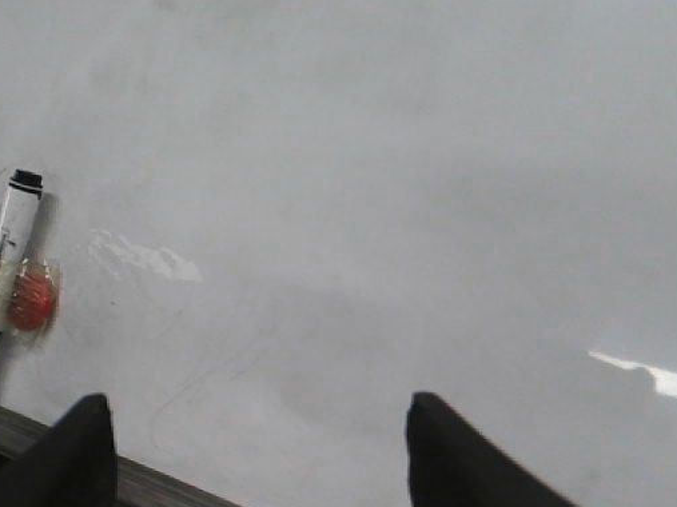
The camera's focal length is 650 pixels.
**Question:** Left or right of the claw is the whiteboard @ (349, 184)? Tell me briefly.
**Answer:** Should be right.

**Question:** Suppose you drive the end effector forward by 9 cm. Would you still come up short of the marker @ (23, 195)? Return a boolean.
**Answer:** true

**Question:** How far above or below the gripper's pointing line is the whiteboard in the wrist camera image? Answer in a sentence.
**Answer:** You need 0.4 cm up.

**Question:** Is the whiteboard beyond where the jaws end up after a 10 cm advance along their pointing direction? Return a boolean.
**Answer:** true

**Question:** how much left or right till im lined up with the marker
Tell me briefly.
**Answer:** About 11.6 cm to the left.

